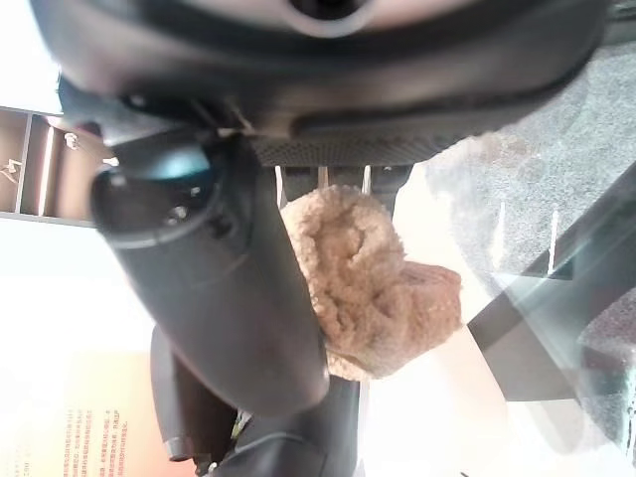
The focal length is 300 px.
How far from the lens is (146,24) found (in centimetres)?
3.9

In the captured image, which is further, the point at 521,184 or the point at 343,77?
the point at 521,184

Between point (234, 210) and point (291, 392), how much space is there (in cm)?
5.8

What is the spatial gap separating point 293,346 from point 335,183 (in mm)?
50

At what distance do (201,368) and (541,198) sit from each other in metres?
0.772

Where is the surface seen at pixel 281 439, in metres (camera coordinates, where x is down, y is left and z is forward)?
(0.106, 0.021, 0.168)

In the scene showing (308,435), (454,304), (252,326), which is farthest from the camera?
(308,435)

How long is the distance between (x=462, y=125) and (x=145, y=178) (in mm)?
60

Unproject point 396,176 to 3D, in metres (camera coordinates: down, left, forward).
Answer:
(-0.022, -0.023, 0.092)

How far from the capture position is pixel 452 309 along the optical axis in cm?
9.6

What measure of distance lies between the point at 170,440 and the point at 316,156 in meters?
0.204

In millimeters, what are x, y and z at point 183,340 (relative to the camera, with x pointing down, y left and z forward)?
(21, 31, 68)

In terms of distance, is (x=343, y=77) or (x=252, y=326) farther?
(x=252, y=326)

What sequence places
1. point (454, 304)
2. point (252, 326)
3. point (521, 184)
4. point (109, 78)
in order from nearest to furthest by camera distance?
point (109, 78), point (252, 326), point (454, 304), point (521, 184)

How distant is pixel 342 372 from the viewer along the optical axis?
96 millimetres

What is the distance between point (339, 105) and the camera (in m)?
0.052

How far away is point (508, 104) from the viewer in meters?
0.054

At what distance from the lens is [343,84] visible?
0.049 m

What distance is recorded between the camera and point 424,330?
3.58 inches

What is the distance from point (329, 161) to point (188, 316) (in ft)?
0.159

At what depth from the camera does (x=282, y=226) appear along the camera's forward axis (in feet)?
0.226

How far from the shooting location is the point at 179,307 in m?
0.062

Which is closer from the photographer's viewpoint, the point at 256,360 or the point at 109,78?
the point at 109,78
